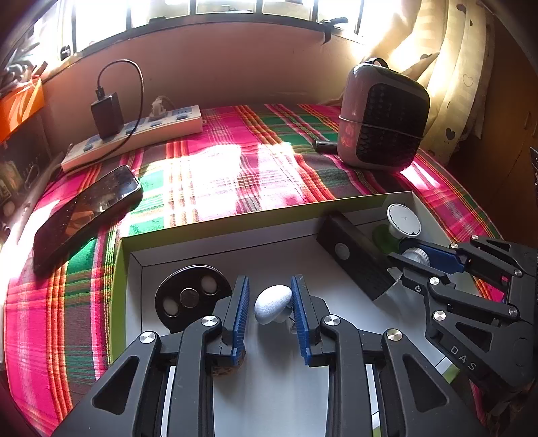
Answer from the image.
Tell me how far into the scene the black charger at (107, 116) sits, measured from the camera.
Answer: 20.4 centimeters
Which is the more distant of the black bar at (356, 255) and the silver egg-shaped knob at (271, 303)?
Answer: The black bar
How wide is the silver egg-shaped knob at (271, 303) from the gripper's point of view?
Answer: 1.9 centimeters
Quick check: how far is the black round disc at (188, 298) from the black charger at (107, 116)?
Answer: 30.2 centimeters
